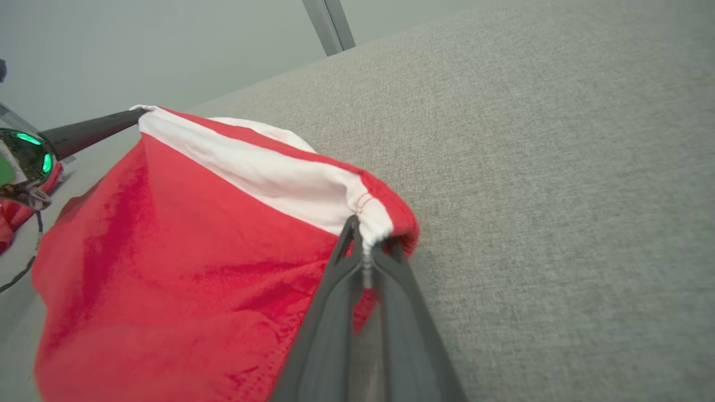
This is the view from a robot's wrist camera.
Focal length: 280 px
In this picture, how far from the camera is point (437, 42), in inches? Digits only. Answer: 8.8
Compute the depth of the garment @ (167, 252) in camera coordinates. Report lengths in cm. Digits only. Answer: 15.1
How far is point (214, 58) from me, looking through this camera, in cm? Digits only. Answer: 60.7
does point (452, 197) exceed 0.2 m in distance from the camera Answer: No
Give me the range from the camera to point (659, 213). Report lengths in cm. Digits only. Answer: 9.1
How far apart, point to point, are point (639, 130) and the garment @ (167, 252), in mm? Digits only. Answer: 238
